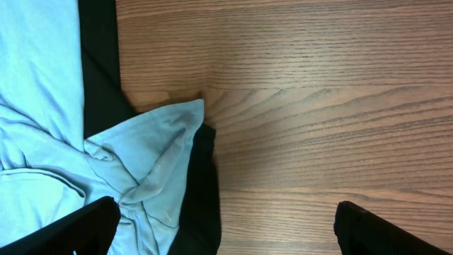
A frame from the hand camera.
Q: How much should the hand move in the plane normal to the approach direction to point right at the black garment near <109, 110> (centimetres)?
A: left: 13.7 centimetres, down: 2.7 centimetres
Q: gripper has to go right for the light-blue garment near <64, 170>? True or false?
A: false
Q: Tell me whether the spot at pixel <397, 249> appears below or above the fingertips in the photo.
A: below
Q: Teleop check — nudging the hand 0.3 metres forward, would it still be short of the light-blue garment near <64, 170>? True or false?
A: false
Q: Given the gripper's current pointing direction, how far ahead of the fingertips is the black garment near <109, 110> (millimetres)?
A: 178 millimetres
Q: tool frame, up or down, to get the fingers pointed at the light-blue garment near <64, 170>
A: down
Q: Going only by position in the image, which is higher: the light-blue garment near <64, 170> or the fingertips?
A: the light-blue garment near <64, 170>
